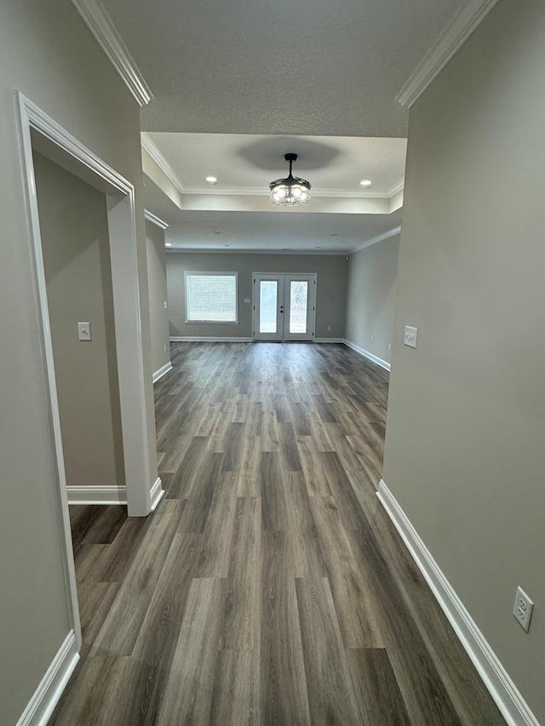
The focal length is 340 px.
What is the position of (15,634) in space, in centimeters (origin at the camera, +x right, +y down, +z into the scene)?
(-76, 80, 100)

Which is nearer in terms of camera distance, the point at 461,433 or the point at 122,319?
the point at 461,433

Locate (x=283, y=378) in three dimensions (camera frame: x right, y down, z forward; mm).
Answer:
(195, 260, 5738)

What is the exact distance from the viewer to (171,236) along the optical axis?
22.6ft

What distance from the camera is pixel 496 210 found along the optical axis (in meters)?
1.26

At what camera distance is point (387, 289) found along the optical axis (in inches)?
250

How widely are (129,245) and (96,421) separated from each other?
45.4 inches

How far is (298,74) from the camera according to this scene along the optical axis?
1769mm

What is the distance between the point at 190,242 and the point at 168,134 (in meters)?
4.90

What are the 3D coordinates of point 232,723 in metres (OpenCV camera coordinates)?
(-0.13, 1.20, 1.13)

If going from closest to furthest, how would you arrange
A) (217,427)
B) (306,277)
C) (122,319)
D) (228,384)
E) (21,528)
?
(21,528) < (122,319) < (217,427) < (228,384) < (306,277)

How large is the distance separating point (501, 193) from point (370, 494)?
2.01 m

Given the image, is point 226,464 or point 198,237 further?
point 198,237

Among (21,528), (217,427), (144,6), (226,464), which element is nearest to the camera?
(21,528)

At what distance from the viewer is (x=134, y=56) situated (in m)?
1.66

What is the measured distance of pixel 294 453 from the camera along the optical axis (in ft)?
10.2

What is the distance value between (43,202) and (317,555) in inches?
100

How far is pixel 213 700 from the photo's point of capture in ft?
3.92

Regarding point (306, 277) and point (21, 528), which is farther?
point (306, 277)

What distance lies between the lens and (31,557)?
1062mm

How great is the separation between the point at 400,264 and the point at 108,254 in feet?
5.92

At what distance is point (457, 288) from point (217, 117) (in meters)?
1.88

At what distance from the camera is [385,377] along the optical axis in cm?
589
